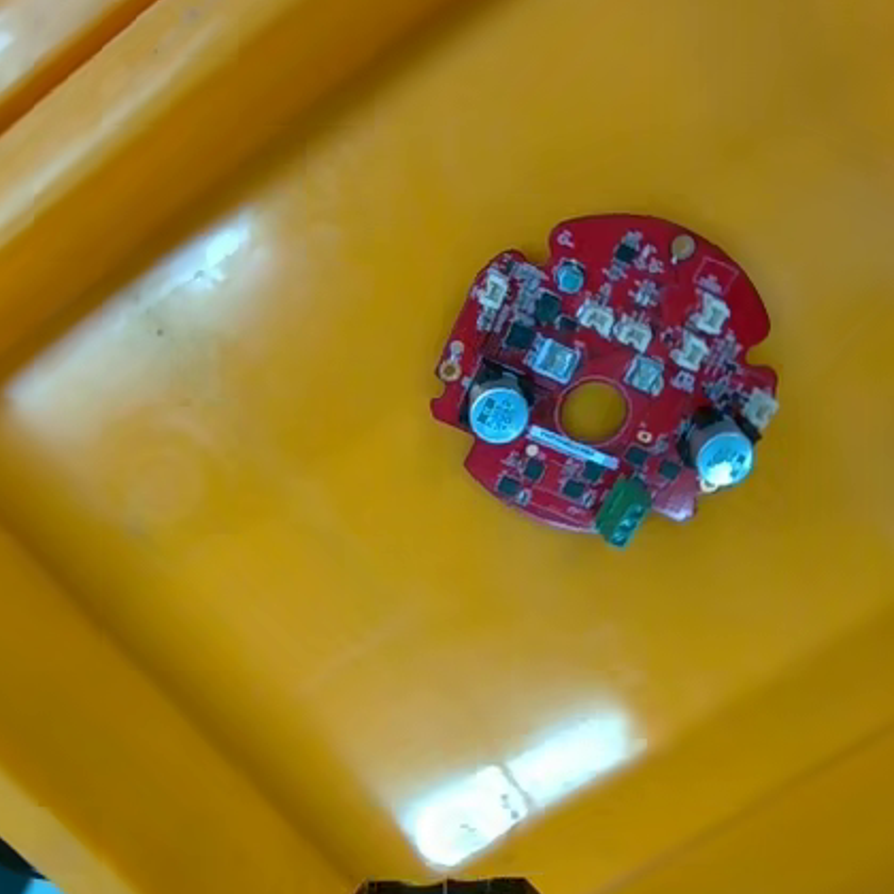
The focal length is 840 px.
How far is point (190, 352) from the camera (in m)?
0.233
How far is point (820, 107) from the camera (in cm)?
22.0
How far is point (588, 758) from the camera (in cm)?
28.5
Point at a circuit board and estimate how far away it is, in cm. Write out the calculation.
Location: (599, 384)
Edges: (465, 300), (754, 445)
Apparent size = √((754 - 465)² + (445 - 300)²) = 323 px
True size ≈ 8.6 cm
Depth = focal length × true size / apparent size = 840 × 8.6 / 323 = 22.4 cm
